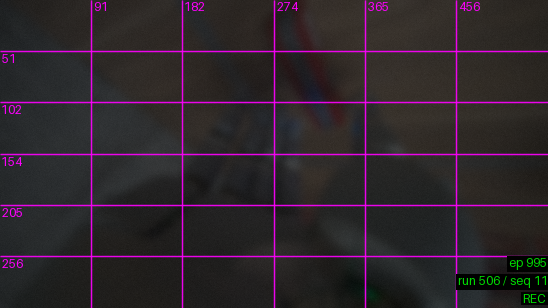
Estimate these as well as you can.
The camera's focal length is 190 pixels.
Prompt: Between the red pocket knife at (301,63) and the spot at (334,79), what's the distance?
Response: They're about 4.7 centimetres apart.

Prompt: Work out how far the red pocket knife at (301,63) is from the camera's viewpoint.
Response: Maybe 15.3 centimetres.

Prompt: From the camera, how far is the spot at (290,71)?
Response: 15.8 centimetres or so.

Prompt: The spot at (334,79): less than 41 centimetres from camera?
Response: Yes

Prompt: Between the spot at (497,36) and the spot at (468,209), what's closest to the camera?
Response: The spot at (497,36), I think.

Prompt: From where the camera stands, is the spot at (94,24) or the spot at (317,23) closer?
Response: Pretty sure it's the spot at (317,23).

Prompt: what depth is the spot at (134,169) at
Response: The depth is 33.1 centimetres.

